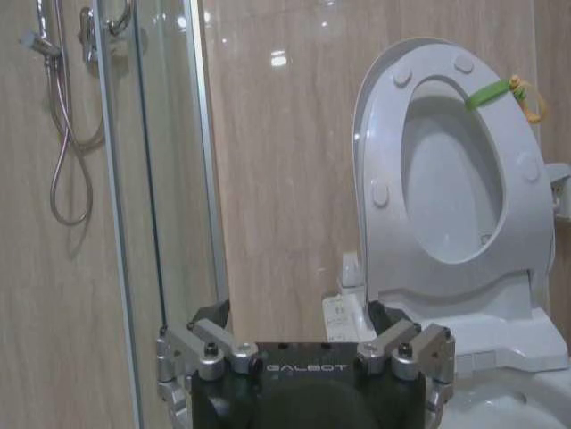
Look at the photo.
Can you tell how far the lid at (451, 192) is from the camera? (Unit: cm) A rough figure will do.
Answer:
approximately 67 cm
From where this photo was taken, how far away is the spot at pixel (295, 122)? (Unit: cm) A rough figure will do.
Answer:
approximately 98 cm
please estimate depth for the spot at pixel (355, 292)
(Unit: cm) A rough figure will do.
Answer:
approximately 75 cm
